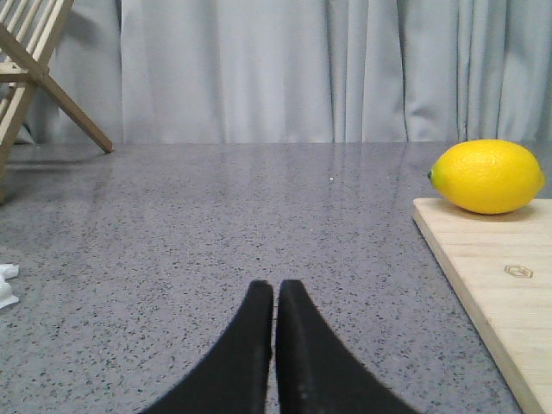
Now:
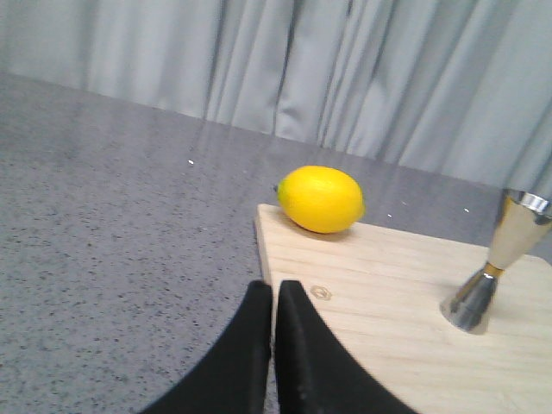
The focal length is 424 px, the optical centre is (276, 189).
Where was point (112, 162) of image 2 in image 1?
[260, 191]
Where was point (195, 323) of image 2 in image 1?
[379, 316]
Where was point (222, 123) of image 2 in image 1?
[353, 142]
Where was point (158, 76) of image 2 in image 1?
[283, 113]
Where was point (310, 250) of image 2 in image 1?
[488, 232]
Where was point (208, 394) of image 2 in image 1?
on the gripper
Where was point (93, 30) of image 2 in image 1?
[222, 89]
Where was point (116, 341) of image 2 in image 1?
hidden
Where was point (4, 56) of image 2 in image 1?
[157, 130]
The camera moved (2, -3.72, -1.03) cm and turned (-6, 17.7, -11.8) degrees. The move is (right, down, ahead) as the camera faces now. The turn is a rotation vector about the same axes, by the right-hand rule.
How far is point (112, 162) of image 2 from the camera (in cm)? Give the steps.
In image 1: (260, 191)
Lens distortion: small
With the camera's turn undone = (260, 191) rotated by (6, -17.7, 11.8) degrees = (128, 127)
Parallax in y = 127 − 162 = -35 px
Pixels from centre = 127 − 189 = -62 px
Depth = (focal length × move down − pixels from centre × move ahead) / parallax = (424 × (-3.72) − (-62) × (-1.03)) / (-35) = (-1577.28 − 63.86) / (-35) = -1641.14 / (-35) = 46.9 cm
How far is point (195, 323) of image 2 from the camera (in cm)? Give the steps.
In image 1: (379, 316)
Lens distortion: small
With the camera's turn undone = (379, 316) rotated by (6, -17.7, 11.8) degrees = (224, 271)
Parallax in y = 271 − 323 = -52 px
Pixels from centre = 271 − 189 = 82 px
Depth = (focal length × move down − pixels from centre × move ahead) / parallax = (424 × (-3.72) − 82 × (-1.03)) / (-52) = (-1577.28 − (-84.46)) / (-52) = -1492.82 / (-52) = 28.7 cm
